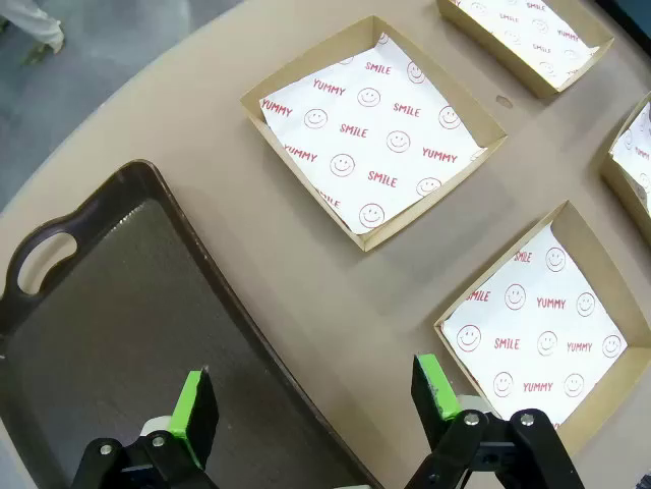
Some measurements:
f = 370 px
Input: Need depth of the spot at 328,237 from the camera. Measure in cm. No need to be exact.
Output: It's 26cm away.
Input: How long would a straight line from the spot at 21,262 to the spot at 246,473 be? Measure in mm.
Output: Roughly 257mm.
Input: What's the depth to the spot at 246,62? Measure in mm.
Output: The depth is 289mm.
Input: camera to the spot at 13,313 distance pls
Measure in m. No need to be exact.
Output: Roughly 0.26m.
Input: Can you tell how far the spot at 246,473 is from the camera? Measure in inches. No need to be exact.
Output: It's about 9in away.
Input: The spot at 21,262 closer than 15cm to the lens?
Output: no
